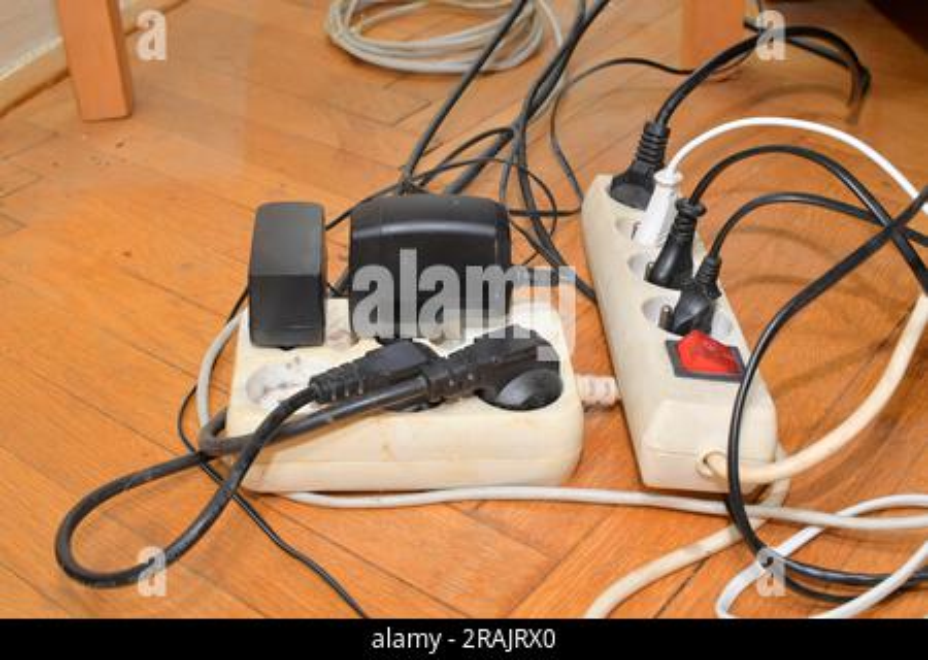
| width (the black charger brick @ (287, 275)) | 4 centimeters |
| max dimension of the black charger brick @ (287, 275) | 7 centimeters |
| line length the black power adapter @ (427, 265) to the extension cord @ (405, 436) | 9 centimeters |
